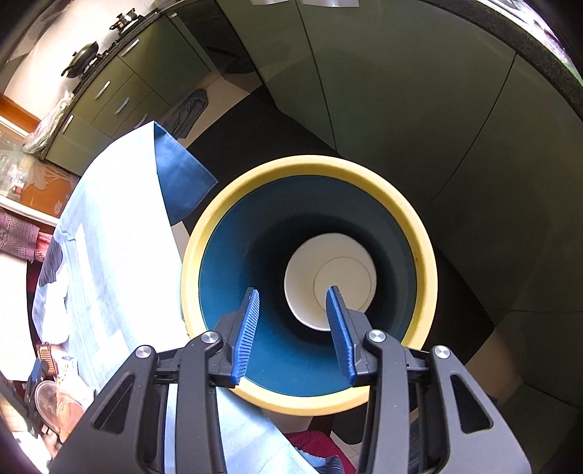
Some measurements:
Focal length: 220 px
Depth estimate for the spot at (148, 104), please.
Options: 485.2 cm | 116.9 cm | 187.9 cm | 302.0 cm
=> 116.9 cm
In this picture, how far from the camera is the bin at (418, 233)?
Options: 35.0 cm | 15.7 cm | 23.4 cm | 10.5 cm
=> 15.7 cm
Which has the lower depth value, the spot at (118, 106) or the spot at (213, 302)?
Options: the spot at (118, 106) | the spot at (213, 302)
=> the spot at (213, 302)
Looking at this photo, what's the depth of the spot at (300, 306)?
Options: 163.2 cm | 32.1 cm | 94.9 cm | 55.2 cm
=> 32.1 cm
How much distance lies between the spot at (155, 110) and the spot at (419, 104), point to point?
Options: 46.2 cm | 172.1 cm | 332.4 cm | 89.1 cm
=> 172.1 cm
camera to the spot at (155, 110) distance pls
Options: 124.9 cm | 528.7 cm | 1087.7 cm | 257.0 cm
=> 124.9 cm
